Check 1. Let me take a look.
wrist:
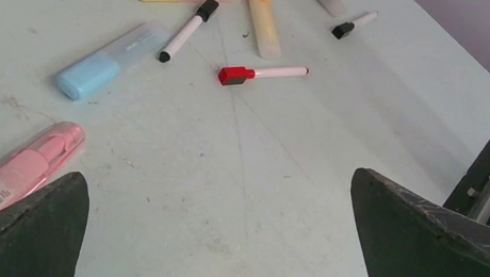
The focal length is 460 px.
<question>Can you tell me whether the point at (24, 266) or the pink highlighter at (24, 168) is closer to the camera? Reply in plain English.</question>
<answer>Of the point at (24, 266) and the pink highlighter at (24, 168), nearest the camera position is the point at (24, 266).</answer>
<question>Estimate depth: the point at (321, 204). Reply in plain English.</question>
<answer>Seen from the camera, the point at (321, 204) lies at a depth of 0.384 m.</answer>
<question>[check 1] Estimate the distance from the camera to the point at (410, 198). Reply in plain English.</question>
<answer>Along the camera's viewing axis, the point at (410, 198) is 0.114 m out.</answer>
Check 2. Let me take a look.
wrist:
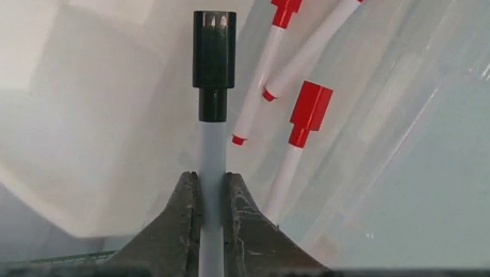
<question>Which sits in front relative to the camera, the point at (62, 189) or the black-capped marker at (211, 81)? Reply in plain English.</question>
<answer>Of the black-capped marker at (211, 81) and the point at (62, 189), the one nearer the lens is the black-capped marker at (211, 81).</answer>
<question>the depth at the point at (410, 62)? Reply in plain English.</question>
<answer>Measured from the camera, the point at (410, 62) is 0.357 m away.</answer>
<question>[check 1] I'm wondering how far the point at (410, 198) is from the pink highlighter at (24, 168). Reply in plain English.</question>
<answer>Straight-line distance, the pink highlighter at (24, 168) to the point at (410, 198): 0.232 m.</answer>
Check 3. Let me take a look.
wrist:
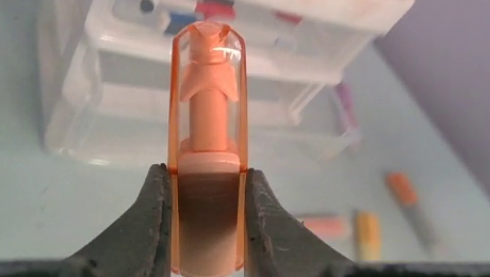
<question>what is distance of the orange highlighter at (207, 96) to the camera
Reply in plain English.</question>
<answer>The estimated depth of the orange highlighter at (207, 96) from the camera is 0.129 m.</answer>
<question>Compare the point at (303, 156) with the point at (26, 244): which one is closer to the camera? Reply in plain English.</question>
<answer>In this photo, of the point at (303, 156) and the point at (26, 244), the one closer to the camera is the point at (26, 244).</answer>
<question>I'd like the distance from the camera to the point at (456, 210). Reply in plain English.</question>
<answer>The z-distance from the camera to the point at (456, 210) is 0.646 m.</answer>
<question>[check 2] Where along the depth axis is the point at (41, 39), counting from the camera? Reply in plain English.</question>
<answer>The point at (41, 39) is at a depth of 0.313 m.</answer>
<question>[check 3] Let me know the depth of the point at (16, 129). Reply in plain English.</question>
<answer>The depth at the point at (16, 129) is 0.378 m.</answer>
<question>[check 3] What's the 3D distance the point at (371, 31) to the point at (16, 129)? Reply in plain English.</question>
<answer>A straight line from the point at (371, 31) to the point at (16, 129) would be 0.306 m long.</answer>
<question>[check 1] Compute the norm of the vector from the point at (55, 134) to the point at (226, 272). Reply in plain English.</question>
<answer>The straight-line distance between the point at (55, 134) and the point at (226, 272) is 0.145 m.</answer>
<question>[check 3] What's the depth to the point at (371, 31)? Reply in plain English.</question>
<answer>Relative to the camera, the point at (371, 31) sits at a depth of 0.371 m.</answer>
